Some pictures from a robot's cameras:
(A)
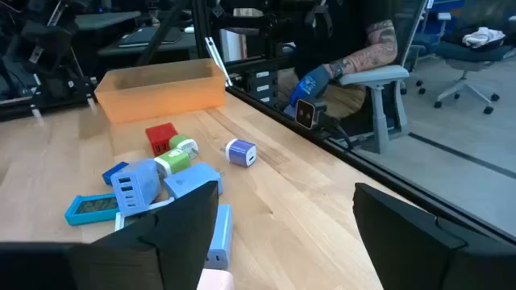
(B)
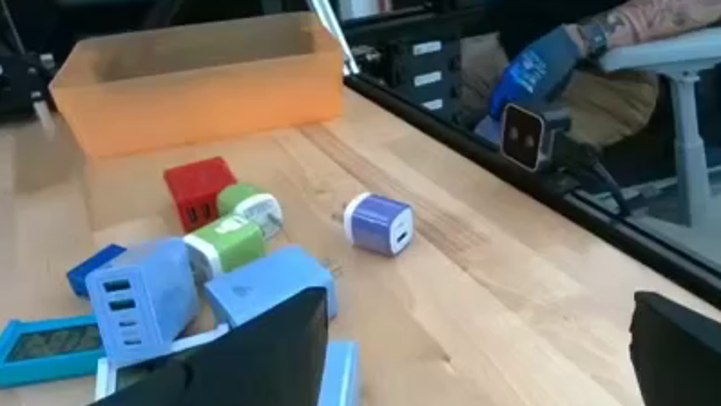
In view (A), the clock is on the left.
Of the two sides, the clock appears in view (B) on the left.
